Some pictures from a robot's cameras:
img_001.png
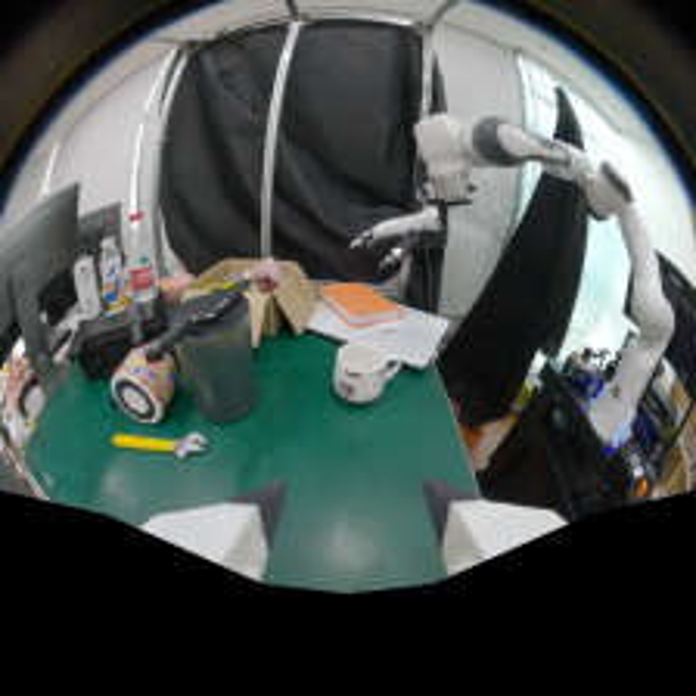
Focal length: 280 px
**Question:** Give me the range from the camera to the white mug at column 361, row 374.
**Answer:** 0.438 m

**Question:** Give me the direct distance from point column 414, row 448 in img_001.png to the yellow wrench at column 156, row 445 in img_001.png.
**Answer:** 0.424 m

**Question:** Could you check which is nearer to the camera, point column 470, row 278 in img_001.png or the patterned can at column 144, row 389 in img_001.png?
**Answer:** The patterned can at column 144, row 389 in img_001.png

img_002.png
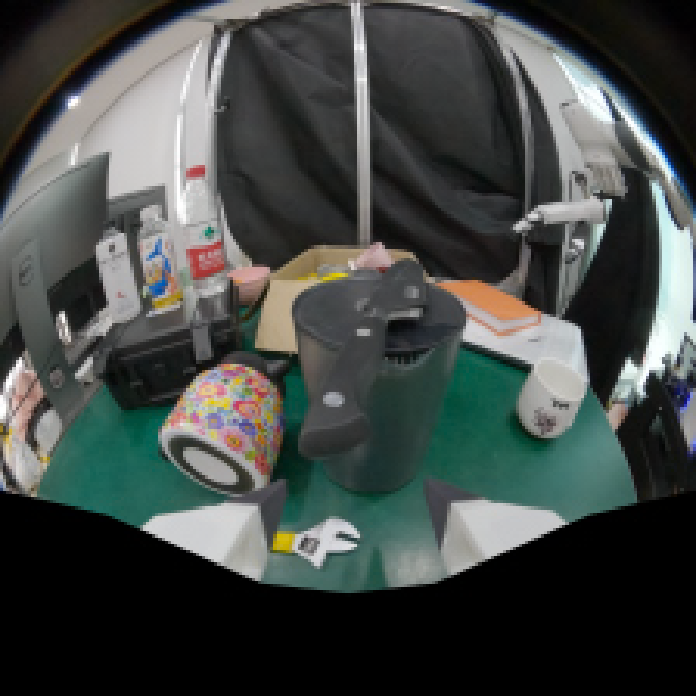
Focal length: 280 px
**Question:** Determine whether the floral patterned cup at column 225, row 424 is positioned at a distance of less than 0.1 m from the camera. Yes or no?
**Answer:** No

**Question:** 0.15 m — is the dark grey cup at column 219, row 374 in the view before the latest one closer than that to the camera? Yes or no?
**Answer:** No

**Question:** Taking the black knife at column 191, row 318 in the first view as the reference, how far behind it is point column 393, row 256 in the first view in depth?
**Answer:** 0.161 m

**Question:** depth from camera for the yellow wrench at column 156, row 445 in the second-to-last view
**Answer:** 0.337 m

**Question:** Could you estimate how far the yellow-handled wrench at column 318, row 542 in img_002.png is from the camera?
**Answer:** 0.199 m

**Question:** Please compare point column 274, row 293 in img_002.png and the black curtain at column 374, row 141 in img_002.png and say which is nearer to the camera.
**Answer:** Point column 274, row 293 in img_002.png

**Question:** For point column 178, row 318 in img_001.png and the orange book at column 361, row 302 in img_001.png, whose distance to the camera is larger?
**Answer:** The orange book at column 361, row 302 in img_001.png

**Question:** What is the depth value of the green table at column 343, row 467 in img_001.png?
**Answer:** 0.376 m

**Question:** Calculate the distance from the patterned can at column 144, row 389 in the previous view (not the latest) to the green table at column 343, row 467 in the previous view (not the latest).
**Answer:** 0.335 m

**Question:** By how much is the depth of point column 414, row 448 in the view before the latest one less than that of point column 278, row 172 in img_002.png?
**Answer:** 0.271 m

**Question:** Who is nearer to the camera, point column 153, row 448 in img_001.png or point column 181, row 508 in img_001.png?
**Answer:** Point column 181, row 508 in img_001.png

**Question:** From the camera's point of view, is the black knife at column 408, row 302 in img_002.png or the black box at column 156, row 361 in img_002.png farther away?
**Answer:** The black box

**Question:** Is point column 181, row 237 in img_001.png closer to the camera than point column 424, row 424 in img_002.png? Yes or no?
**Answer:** No

